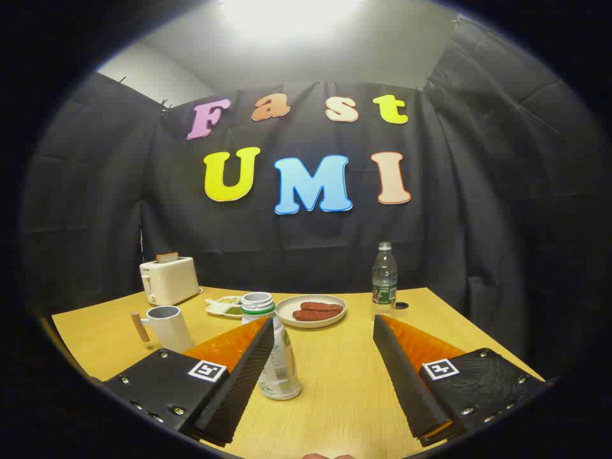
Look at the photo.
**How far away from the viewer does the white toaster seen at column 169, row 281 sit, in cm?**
Looking through the camera, the white toaster seen at column 169, row 281 is about 58.5 centimeters away.

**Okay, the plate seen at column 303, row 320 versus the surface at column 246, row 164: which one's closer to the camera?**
In this photo, of the plate seen at column 303, row 320 and the surface at column 246, row 164, the one closer to the camera is the plate seen at column 303, row 320.

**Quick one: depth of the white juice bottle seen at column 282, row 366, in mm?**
The distance from the camera to the white juice bottle seen at column 282, row 366 is 189 millimeters.

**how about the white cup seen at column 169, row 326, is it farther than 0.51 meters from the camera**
no

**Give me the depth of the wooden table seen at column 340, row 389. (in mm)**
The z-distance from the camera to the wooden table seen at column 340, row 389 is 213 millimeters.

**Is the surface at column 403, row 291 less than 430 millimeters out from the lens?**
no

